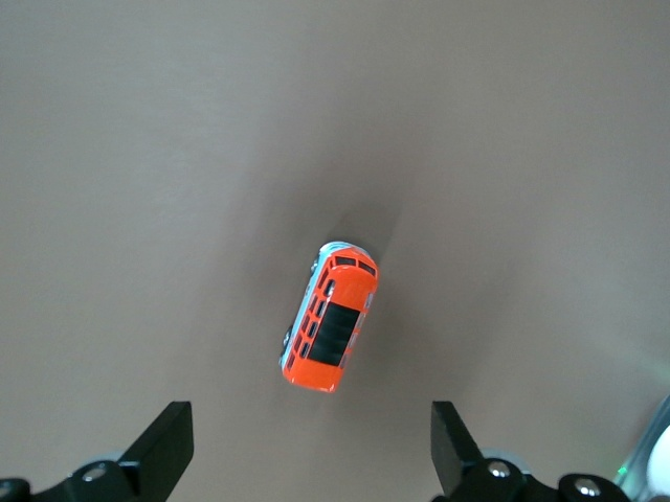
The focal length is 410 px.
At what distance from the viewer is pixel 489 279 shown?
402 millimetres

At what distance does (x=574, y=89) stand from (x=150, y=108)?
37.5cm

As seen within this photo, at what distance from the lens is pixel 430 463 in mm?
436

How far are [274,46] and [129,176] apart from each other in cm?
15.3

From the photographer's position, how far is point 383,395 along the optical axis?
40.6 cm

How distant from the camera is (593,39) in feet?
1.216

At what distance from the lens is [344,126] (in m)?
0.342

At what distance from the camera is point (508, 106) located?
0.368 m

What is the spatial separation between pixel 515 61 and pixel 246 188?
0.264 meters

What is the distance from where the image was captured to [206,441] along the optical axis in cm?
37.8

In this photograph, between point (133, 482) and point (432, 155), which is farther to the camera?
point (432, 155)

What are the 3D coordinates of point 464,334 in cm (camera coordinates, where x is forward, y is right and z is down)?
(41.0, 12.7, 8.0)

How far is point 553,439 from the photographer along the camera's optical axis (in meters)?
0.464

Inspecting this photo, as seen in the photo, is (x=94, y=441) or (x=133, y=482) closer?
(x=133, y=482)

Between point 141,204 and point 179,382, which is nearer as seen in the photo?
point 141,204

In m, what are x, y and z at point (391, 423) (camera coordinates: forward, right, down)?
(0.415, 0.054, 0.172)

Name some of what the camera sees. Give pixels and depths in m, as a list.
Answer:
- bus (332, 332): 0.324 m

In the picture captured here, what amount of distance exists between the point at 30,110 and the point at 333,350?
0.289 metres
